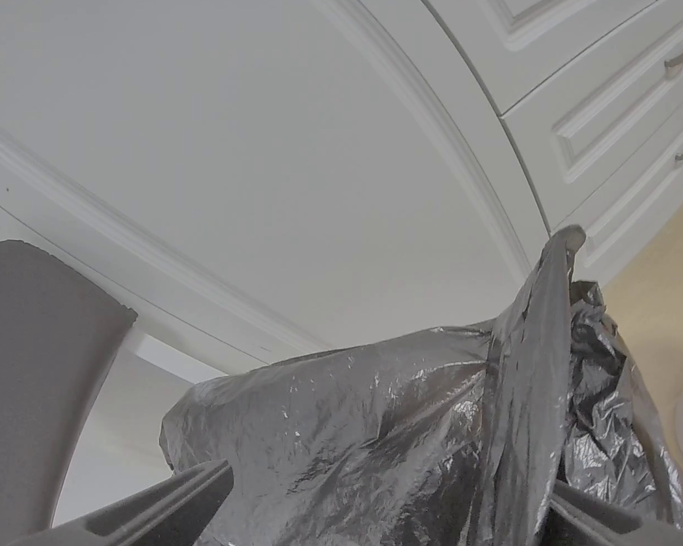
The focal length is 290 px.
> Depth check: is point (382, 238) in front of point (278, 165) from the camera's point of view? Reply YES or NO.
NO
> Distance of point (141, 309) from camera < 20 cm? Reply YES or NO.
NO
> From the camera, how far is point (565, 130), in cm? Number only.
27.7
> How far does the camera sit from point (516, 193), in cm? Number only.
31.0
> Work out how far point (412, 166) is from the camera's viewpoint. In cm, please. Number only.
27.8
